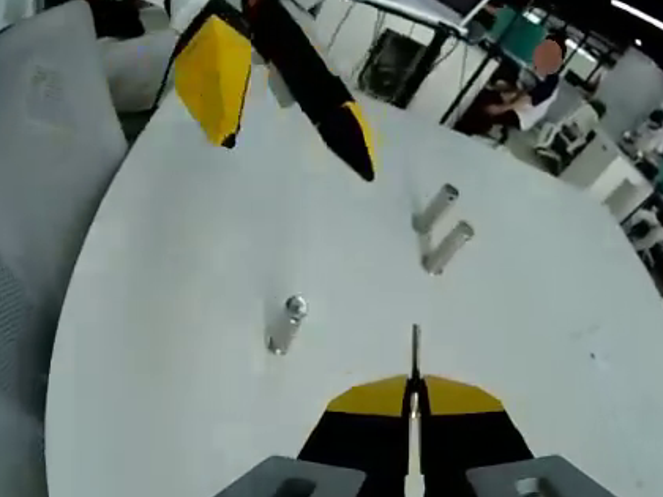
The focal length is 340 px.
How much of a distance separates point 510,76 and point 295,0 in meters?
2.418

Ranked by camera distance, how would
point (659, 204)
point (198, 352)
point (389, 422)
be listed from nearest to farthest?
1. point (389, 422)
2. point (198, 352)
3. point (659, 204)

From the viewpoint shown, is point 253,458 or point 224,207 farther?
point 224,207

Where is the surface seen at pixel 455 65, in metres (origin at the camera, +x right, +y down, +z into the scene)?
(0.724, -1.137, 1.737)

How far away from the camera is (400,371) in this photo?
252mm

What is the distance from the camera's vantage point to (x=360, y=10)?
1.396 m

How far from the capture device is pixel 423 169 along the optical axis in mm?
457

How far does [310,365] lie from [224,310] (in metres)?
0.073

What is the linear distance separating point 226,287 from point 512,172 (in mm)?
592

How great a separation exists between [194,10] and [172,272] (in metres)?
0.188

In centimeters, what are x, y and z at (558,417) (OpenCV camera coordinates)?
(22.8, 18.7, 26.2)

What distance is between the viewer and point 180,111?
0.352 metres

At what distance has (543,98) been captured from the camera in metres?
1.797

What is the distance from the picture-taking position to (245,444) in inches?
7.16

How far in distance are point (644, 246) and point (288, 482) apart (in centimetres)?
448.8

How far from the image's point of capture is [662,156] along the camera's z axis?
7.846 feet

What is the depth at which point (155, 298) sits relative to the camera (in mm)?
219

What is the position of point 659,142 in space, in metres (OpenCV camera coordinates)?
(3.890, -1.268, 2.420)

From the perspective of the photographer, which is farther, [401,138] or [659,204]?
[659,204]

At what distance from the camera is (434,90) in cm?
188.1

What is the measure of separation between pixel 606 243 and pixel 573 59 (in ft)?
17.547

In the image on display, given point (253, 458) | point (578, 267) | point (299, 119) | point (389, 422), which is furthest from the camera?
point (578, 267)

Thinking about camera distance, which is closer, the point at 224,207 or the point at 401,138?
the point at 224,207
